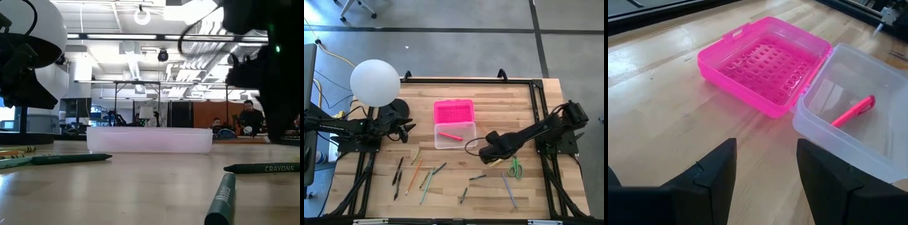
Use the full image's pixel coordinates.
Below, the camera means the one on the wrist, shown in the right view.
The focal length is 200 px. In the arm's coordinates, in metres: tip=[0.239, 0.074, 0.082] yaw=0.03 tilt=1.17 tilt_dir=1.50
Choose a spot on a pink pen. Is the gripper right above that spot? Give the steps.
Pink pen: pixel (854, 110)
Spot straight below the gripper: (740, 211)
Error right in the image: about 0.140 m
Error up in the image: about 0.127 m
Image right, in the arm's axes = (cos(yaw), sin(yaw)) = (cos(0.03), sin(0.03)) = (1.000, 0.030)
Image up, in the arm's axes = (-sin(yaw), cos(yaw)) = (-0.030, 1.000)
Move = error right * image right + error up * image up = 0.140 * (1.000, 0.030) + 0.127 * (-0.030, 1.000) = (0.136, 0.131) m
Goal = tip + move = (0.239, 0.074) + (0.136, 0.131) = (0.375, 0.205) m
Distance to move = sqrt(0.136^2 + 0.131^2) = 0.189 m
Lined up (within 0.02 m)? 0.189 >= 0.02, so no
